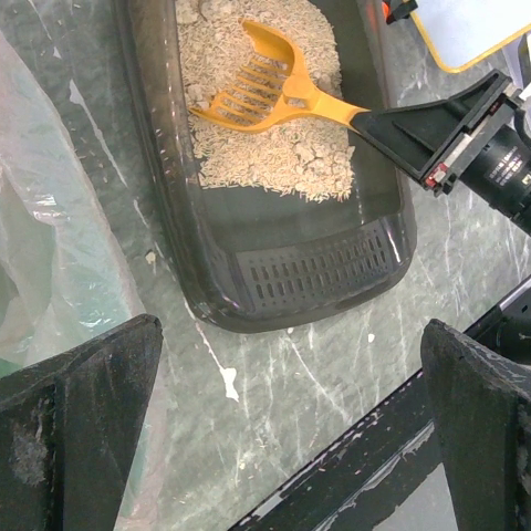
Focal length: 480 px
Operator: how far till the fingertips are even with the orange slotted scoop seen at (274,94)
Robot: approximately 33.7 cm
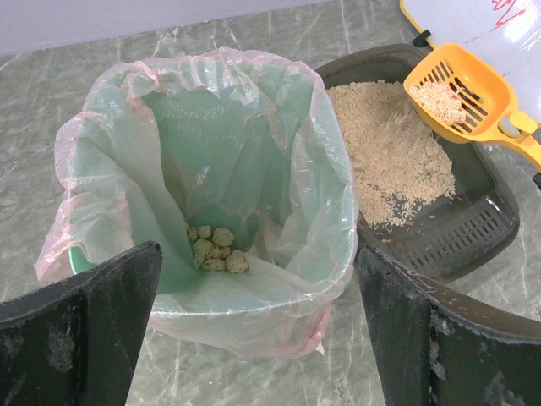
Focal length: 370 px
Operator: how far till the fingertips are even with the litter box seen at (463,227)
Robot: approximately 21.3 cm
